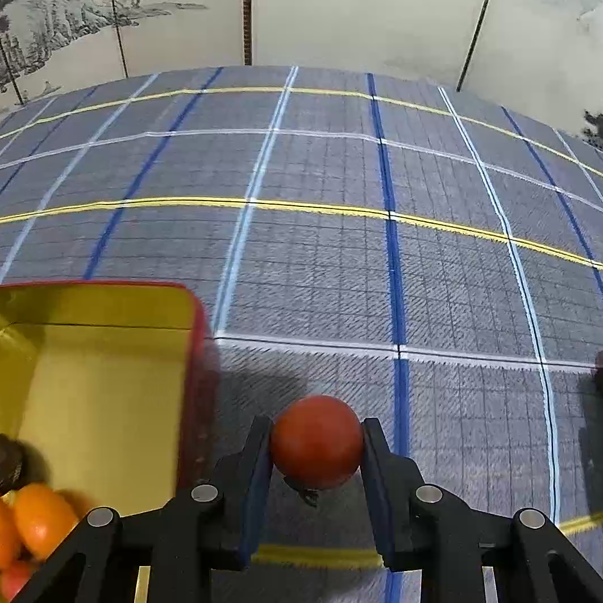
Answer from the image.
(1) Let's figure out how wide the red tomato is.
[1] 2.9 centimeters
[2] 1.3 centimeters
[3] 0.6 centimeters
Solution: 1
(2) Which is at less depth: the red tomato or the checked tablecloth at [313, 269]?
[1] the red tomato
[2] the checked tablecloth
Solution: 1
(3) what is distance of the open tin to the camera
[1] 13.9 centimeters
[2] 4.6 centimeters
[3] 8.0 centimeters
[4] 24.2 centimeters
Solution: 1
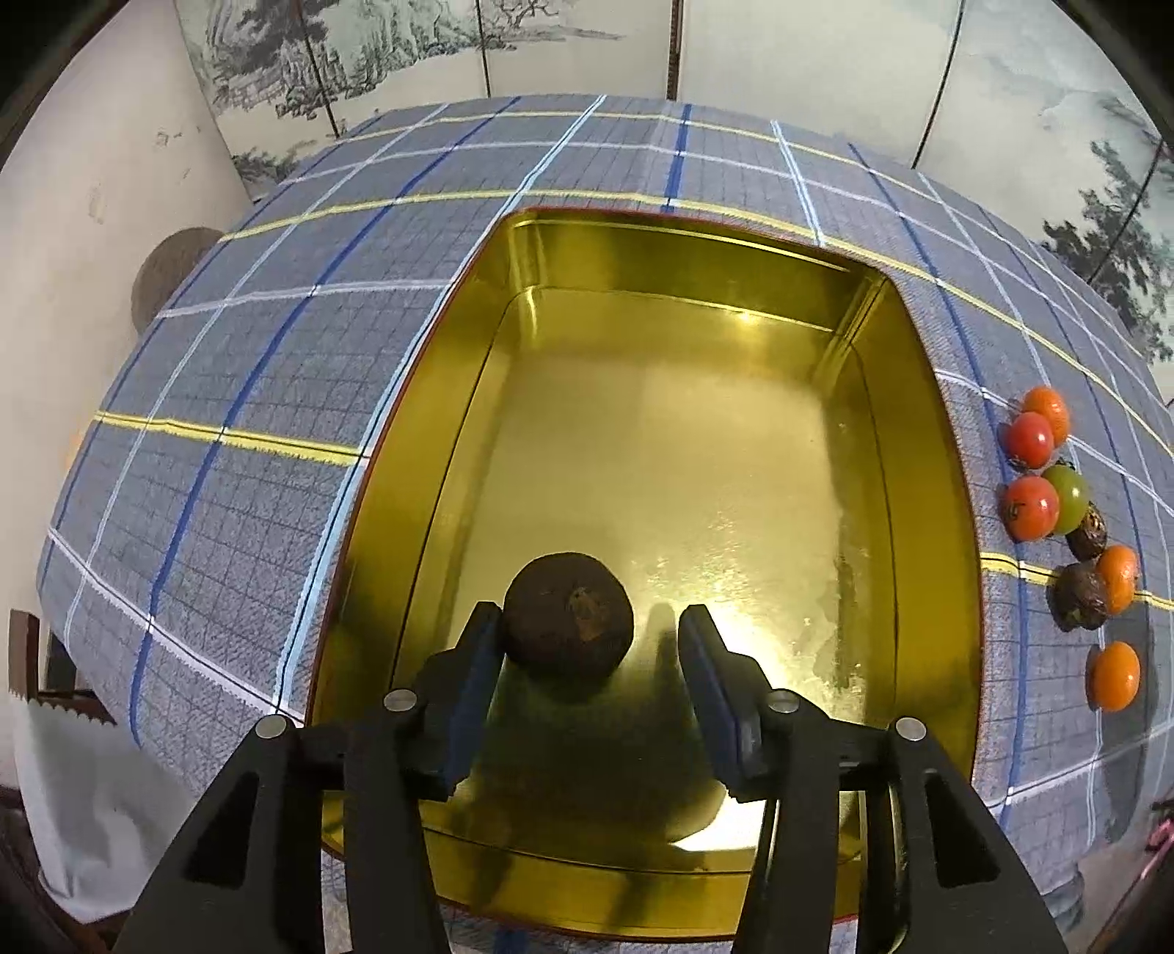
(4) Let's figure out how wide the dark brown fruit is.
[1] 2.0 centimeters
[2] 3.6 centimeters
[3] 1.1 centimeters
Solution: 2
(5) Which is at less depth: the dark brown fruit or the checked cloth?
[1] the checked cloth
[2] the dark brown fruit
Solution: 2
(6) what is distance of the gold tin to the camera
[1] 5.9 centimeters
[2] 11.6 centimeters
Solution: 2
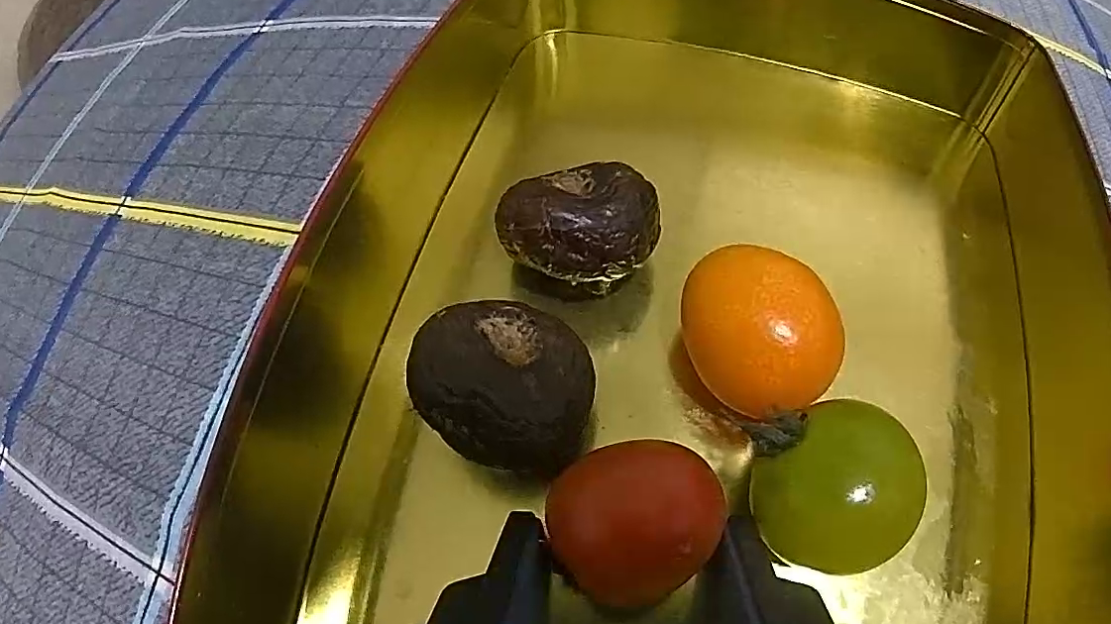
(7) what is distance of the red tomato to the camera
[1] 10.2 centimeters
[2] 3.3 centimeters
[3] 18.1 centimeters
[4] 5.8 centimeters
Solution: 1
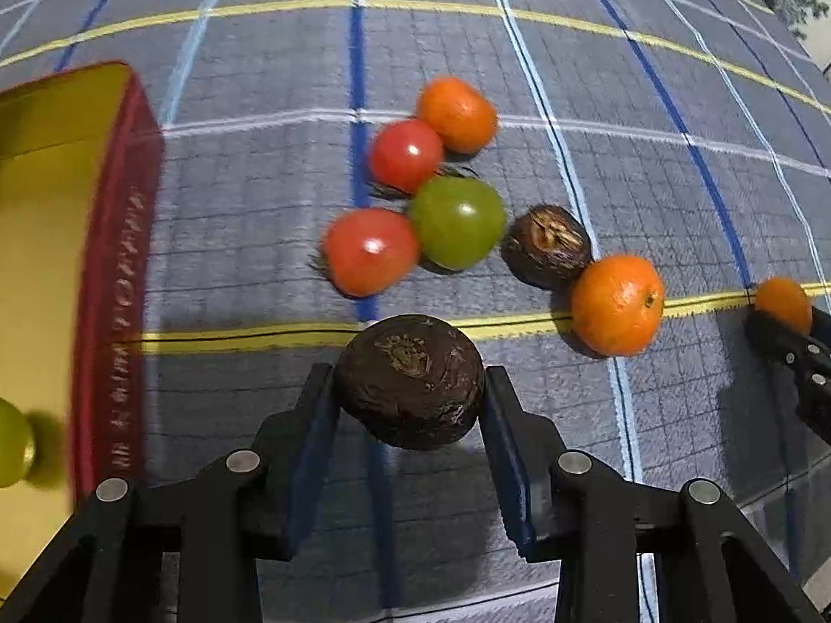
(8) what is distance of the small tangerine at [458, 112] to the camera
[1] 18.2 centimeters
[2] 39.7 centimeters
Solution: 1
